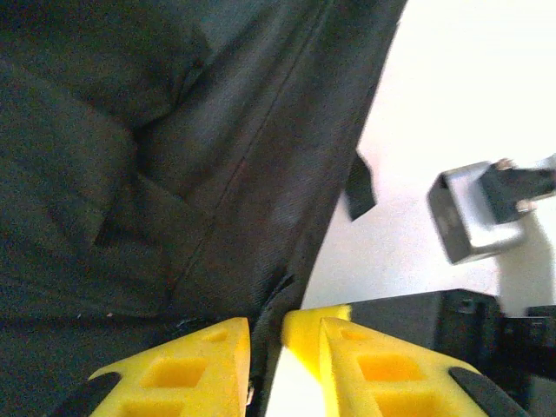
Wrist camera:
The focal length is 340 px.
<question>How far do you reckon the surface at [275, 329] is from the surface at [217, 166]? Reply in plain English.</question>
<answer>The distance is about 0.076 meters.</answer>
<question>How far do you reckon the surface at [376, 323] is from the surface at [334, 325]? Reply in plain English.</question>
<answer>The distance is about 0.054 meters.</answer>
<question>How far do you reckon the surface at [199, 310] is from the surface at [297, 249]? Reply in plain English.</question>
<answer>The distance is about 0.050 meters.</answer>
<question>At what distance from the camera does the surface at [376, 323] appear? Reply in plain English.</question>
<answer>Maybe 0.130 meters.</answer>
